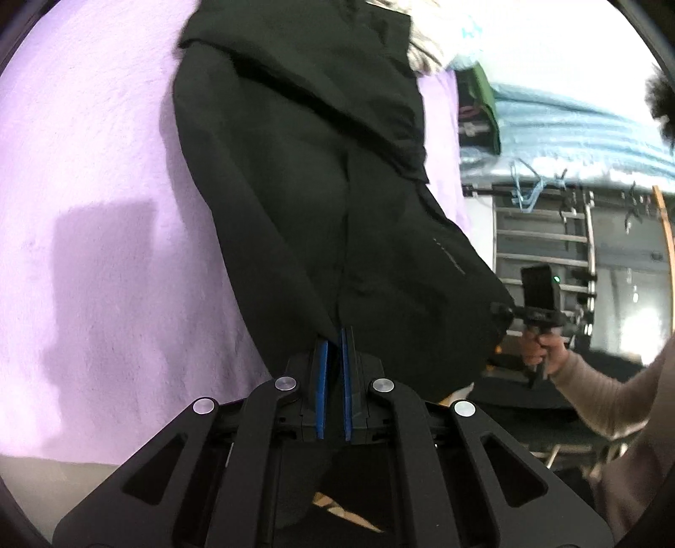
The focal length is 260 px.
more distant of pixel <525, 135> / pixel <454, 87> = Pixel <525, 135>.
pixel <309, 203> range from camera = 26 centimetres.
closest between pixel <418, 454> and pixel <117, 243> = Pixel <418, 454>.
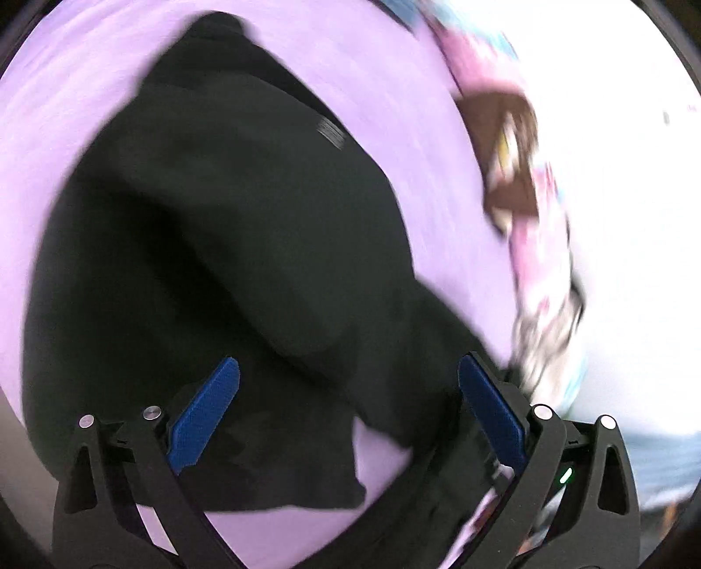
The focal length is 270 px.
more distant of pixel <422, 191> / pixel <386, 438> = Pixel <422, 191>.
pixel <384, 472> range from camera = 36 centimetres.
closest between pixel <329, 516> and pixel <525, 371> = Pixel <329, 516>.
